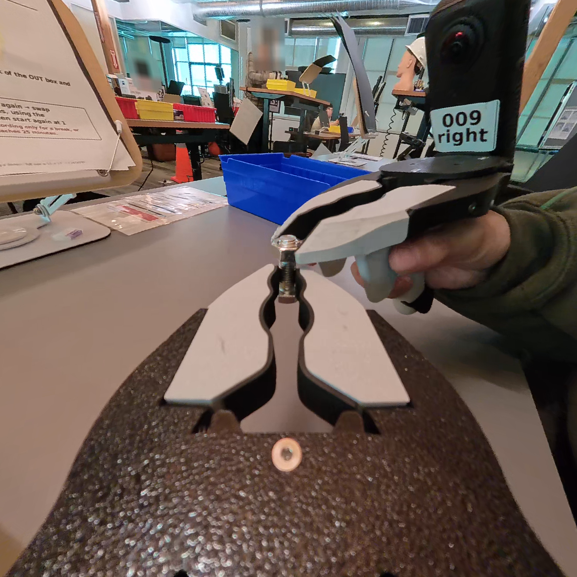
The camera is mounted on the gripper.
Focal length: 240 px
Input: Identify the one closer to the camera: the spot at pixel (487,223) or the spot at pixel (365,85).
Output: The spot at pixel (487,223).
Input: Estimate depth: the spot at pixel (291,206).
Output: 0.458 m.
Input: So how far away from us is the spot at pixel (83,574) in this picture?
Output: 0.036 m.
Input: Tell me how far into the scene the spot at pixel (496,411) sits, measured from the camera.
Output: 0.203 m.
